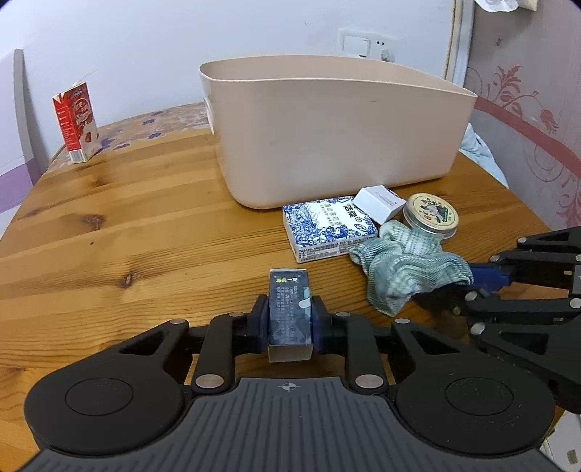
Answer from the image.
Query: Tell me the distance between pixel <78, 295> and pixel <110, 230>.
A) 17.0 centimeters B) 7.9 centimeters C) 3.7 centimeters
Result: B) 7.9 centimeters
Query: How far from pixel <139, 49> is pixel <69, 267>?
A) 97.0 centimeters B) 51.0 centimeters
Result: B) 51.0 centimeters
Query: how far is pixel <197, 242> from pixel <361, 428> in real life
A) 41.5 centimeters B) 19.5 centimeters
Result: B) 19.5 centimeters
